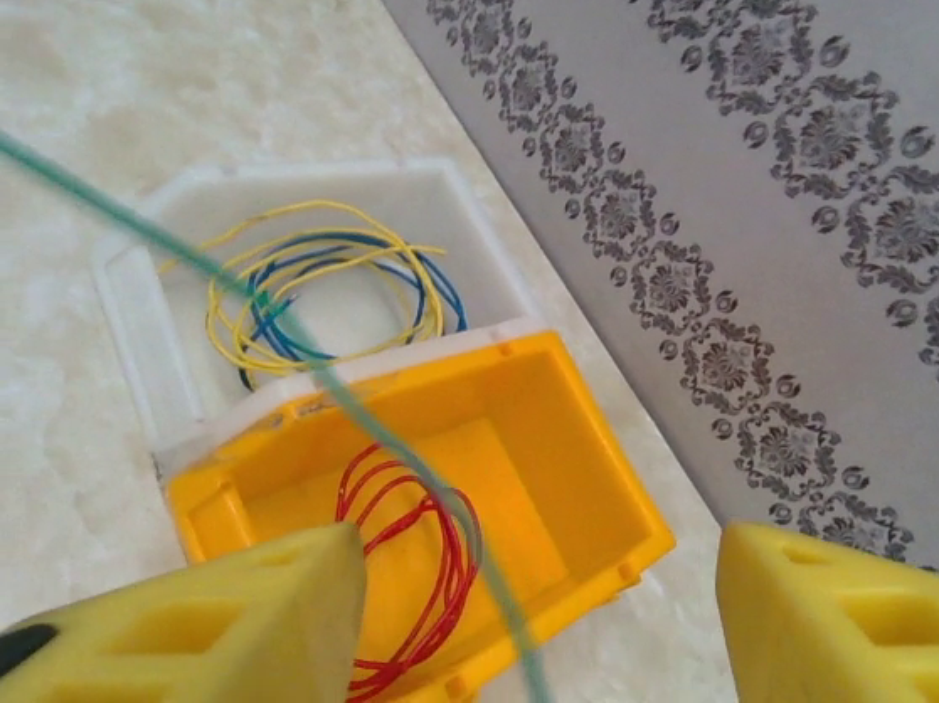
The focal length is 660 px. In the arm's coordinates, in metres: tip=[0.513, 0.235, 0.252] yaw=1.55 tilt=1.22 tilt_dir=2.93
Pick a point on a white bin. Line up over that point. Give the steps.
White bin: at (192, 401)
Spot straight below the gripper: below the picture
Gap right in the picture: about -0.062 m
Gap up in the picture: about 0.115 m
Picture right, in the arm's axes = (cos(yaw), sin(yaw)) = (cos(1.55), sin(1.55)) = (0.021, 1.000)
Picture up, in the arm's axes = (-sin(yaw), cos(yaw)) = (-1.000, 0.021)
Move = gap right * picture right + gap up * picture up = -0.062 * (0.021, 1.000) + 0.115 * (-1.000, 0.021) = (-0.116, -0.060) m
New position = tip + move = (0.513, 0.235) + (-0.116, -0.060) = (0.397, 0.175) m
Distance to move = sqrt((-0.116)^2 + (-0.060)^2) = 0.131 m
Lined up before moving (within 0.02 m)? 0.131 >= 0.02, so no
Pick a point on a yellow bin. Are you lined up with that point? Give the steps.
Yellow bin: at (502, 417)
Spot straight below the gripper: below the picture
Gap right in the picture: about 0.087 m
Gap up in the picture: about 0.161 m
Picture right, in the arm's axes = (cos(yaw), sin(yaw)) = (cos(1.55), sin(1.55)) = (0.021, 1.000)
Picture up, in the arm's axes = (-sin(yaw), cos(yaw)) = (-1.000, 0.021)
Move = gap right * picture right + gap up * picture up = 0.087 * (0.021, 1.000) + 0.161 * (-1.000, 0.021) = (-0.159, 0.090) m
New position = tip + move = (0.513, 0.235) + (-0.159, 0.090) = (0.354, 0.325) m
Distance to move = sqrt((-0.159)^2 + 0.090^2) = 0.183 m
Lined up (within 0.02 m)? 0.183 >= 0.02, so no
